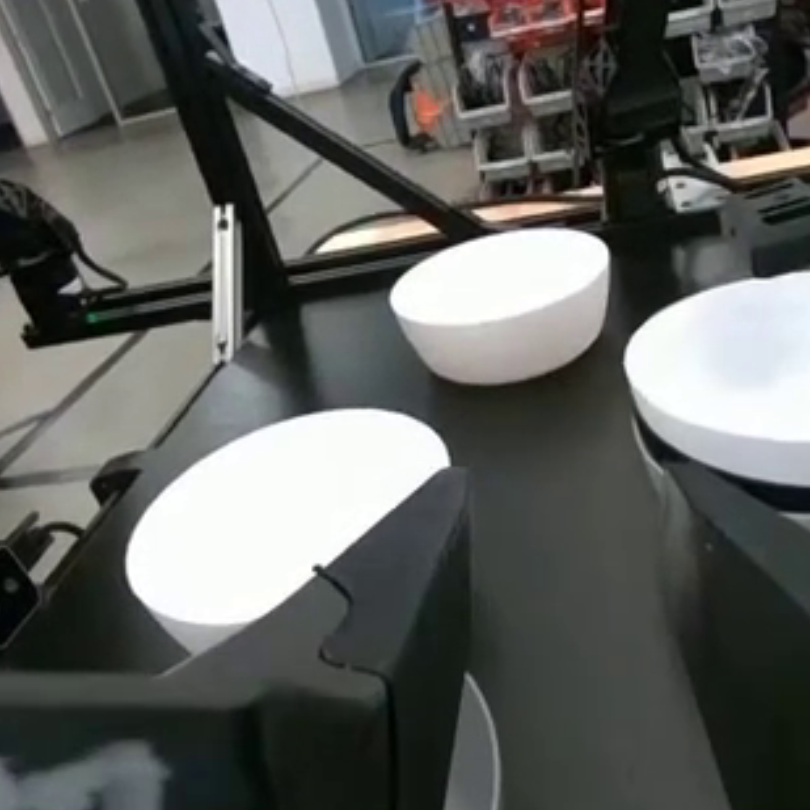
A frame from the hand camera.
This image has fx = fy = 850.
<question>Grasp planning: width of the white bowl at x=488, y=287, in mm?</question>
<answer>That'd be about 149 mm.</answer>
